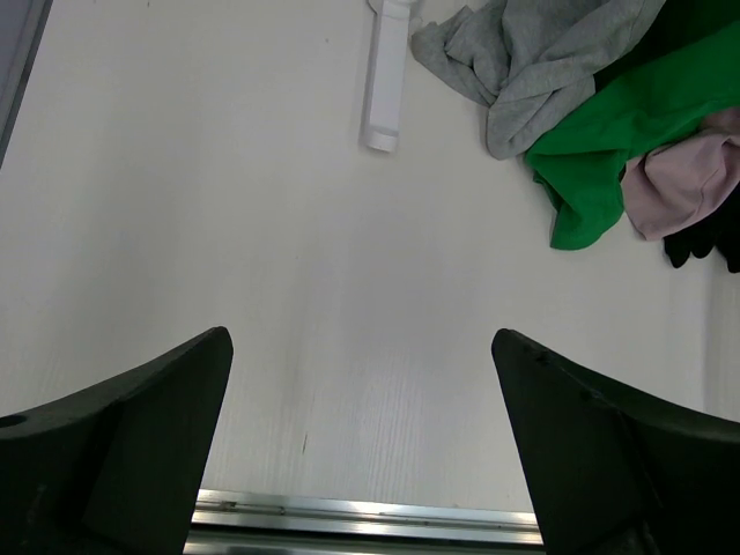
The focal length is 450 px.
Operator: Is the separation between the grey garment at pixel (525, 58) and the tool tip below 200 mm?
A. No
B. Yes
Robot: A
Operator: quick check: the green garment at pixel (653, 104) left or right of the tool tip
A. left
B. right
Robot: B
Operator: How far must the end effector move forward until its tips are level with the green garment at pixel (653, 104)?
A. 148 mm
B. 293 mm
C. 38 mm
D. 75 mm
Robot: B
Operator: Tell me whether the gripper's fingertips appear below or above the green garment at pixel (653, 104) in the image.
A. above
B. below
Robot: B
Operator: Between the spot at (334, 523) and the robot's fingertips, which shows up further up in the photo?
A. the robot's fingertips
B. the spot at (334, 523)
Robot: A
